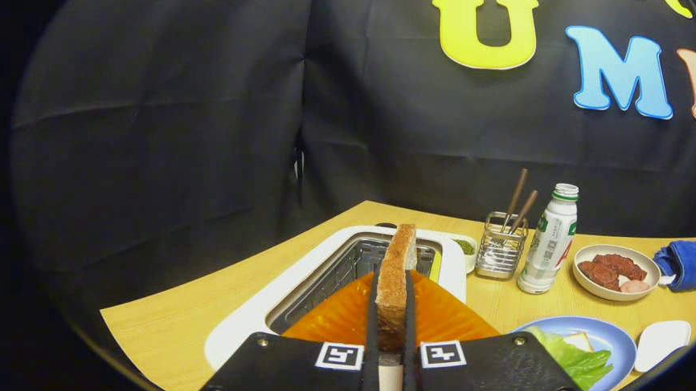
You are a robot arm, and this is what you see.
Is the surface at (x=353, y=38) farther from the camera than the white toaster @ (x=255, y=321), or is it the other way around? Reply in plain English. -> It would be the surface at (x=353, y=38).
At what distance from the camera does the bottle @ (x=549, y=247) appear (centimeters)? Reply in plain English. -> That's 28.1 centimeters.
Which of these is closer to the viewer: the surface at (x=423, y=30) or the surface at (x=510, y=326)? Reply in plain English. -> The surface at (x=510, y=326) is the nearer one.
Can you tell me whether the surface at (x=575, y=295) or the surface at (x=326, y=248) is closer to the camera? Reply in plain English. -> The surface at (x=326, y=248) is closer to the camera.
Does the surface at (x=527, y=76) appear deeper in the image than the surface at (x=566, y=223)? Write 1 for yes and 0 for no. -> 1
